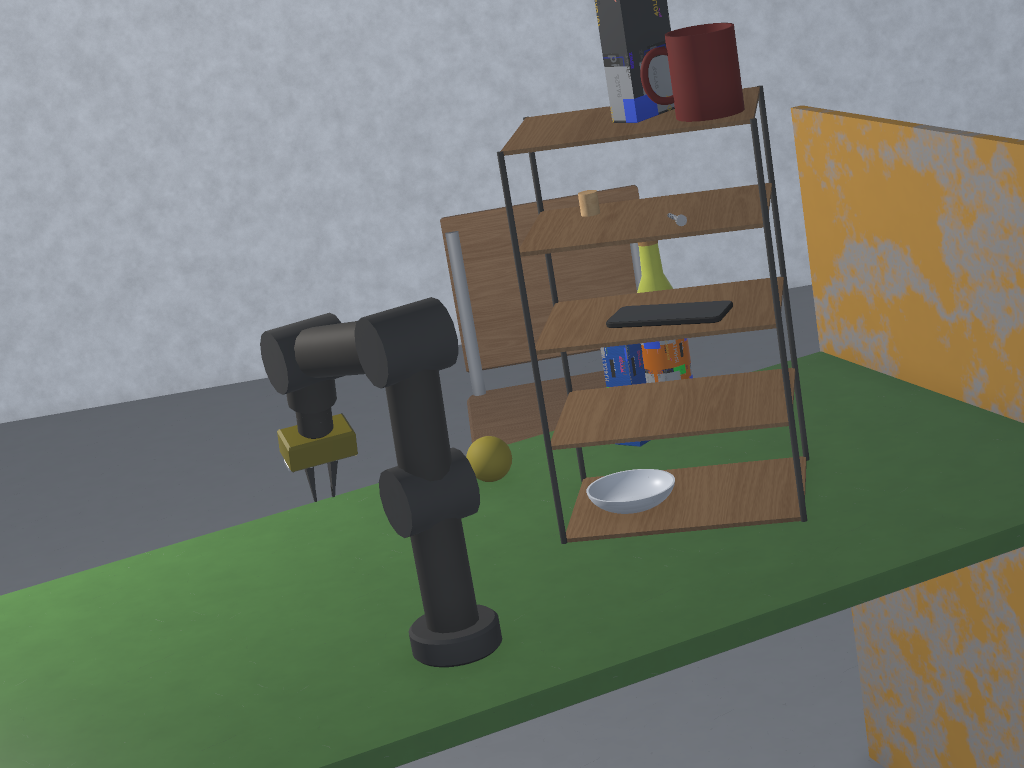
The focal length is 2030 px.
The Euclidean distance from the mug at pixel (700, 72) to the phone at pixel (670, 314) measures 33 centimetres.
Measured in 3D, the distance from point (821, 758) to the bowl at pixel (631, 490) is 99 centimetres.
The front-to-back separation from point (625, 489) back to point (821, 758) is 76 centimetres.
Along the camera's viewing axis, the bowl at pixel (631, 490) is 279 centimetres out.
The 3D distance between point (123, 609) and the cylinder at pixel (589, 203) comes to 82 centimetres.
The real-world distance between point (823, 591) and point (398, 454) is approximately 53 centimetres.
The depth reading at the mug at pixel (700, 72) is 248 centimetres.
